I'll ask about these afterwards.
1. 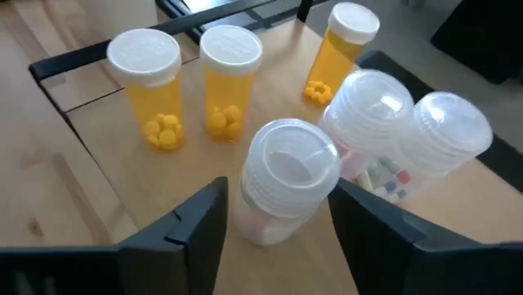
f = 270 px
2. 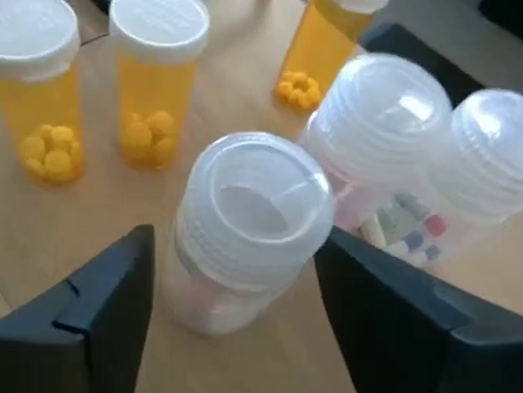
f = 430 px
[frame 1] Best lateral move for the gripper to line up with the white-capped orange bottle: left.
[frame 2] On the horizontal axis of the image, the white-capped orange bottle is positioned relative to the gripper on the left.
